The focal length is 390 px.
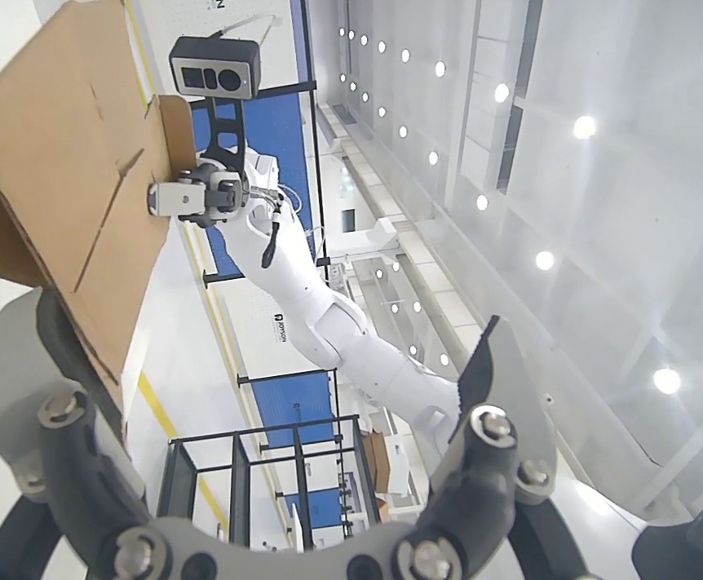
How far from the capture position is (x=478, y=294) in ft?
19.482

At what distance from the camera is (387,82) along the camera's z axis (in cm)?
712.2

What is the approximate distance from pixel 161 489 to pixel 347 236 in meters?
5.510

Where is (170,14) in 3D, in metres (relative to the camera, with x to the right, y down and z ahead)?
(-1.135, -1.771, 2.317)

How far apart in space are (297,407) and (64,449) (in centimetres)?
405.1

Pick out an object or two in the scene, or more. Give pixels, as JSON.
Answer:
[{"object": "carton", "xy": [55, 188]}]

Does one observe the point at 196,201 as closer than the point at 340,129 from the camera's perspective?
Yes

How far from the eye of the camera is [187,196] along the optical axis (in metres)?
0.252

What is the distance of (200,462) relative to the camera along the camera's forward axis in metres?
2.415

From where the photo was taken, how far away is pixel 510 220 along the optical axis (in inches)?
208.85

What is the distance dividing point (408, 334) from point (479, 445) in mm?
6648

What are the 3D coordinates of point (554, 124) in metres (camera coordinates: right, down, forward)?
(2.148, -1.763, 4.496)

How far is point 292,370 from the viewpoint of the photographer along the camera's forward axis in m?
4.047

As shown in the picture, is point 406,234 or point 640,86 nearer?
point 640,86

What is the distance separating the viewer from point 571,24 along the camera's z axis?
161.60 inches

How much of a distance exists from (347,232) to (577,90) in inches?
149.10

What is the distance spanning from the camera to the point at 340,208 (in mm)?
6992
